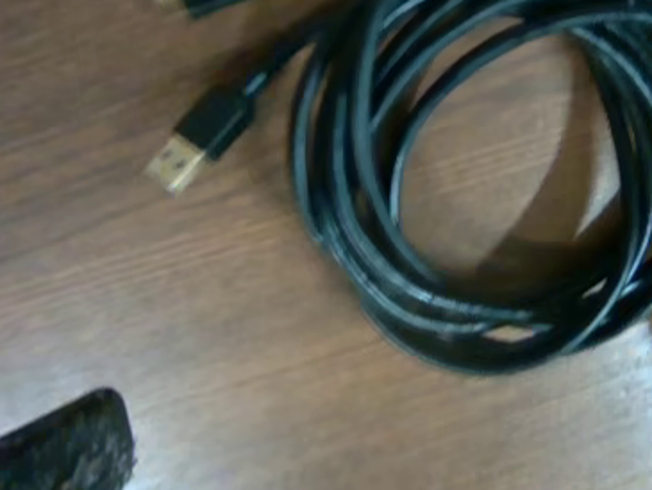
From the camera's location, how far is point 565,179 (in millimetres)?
179

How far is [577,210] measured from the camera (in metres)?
0.182

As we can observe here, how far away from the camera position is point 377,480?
216mm

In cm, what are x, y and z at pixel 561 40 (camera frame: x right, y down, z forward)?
(7.2, -6.2, 16.5)

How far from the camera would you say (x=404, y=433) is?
21.0 centimetres

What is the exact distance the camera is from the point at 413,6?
15.0 cm

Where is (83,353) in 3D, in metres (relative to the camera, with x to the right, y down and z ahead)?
(-0.076, 0.034, 0.201)

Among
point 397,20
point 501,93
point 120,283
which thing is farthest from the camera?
point 120,283

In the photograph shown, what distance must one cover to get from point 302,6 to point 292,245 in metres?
0.072

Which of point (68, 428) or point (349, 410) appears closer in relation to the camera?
point (68, 428)

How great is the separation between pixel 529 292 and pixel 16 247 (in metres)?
0.160

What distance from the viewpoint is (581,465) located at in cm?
21.5

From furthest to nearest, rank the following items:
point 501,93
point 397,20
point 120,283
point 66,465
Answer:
point 120,283 > point 501,93 > point 397,20 > point 66,465

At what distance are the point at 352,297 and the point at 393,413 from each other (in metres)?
0.047

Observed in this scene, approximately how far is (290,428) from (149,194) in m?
0.093

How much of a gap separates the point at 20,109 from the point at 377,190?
10.3cm

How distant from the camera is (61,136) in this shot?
0.586 feet

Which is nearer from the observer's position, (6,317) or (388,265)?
(388,265)

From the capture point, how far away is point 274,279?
7.55 inches

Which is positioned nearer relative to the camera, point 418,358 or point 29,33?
point 29,33

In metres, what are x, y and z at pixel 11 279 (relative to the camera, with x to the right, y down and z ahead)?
(-0.094, 0.010, 0.193)

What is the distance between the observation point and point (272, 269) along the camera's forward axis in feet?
0.625

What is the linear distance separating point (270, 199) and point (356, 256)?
34 millimetres
